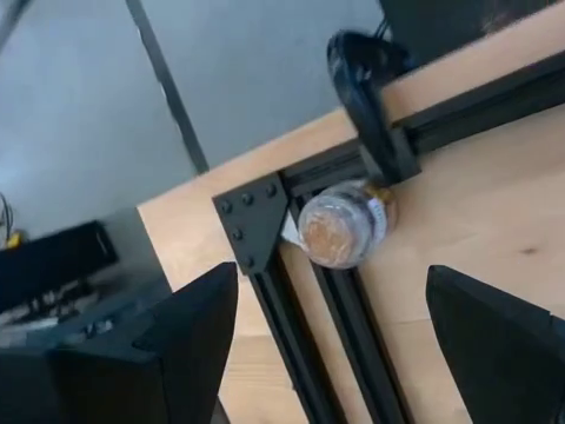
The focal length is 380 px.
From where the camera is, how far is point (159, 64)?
144.4 cm

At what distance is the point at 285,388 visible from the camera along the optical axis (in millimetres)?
316

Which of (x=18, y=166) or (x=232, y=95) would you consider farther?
(x=18, y=166)

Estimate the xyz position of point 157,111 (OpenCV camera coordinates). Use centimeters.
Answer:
(-49.7, -39.9, 152.0)

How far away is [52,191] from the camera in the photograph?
2154 mm

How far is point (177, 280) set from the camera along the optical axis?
0.352 meters

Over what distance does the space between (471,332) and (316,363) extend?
21.2cm

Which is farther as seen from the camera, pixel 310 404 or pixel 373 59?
pixel 310 404

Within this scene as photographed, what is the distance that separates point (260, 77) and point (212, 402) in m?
1.230

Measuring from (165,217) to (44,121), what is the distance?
2083mm

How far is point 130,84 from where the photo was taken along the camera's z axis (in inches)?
61.57

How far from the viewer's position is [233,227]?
0.261 meters

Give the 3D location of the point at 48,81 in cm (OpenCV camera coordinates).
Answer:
(-114.8, -63.9, 188.2)

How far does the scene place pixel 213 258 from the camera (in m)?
0.316

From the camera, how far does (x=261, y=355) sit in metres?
0.319

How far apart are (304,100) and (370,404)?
1.021 metres

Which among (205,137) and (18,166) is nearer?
(205,137)
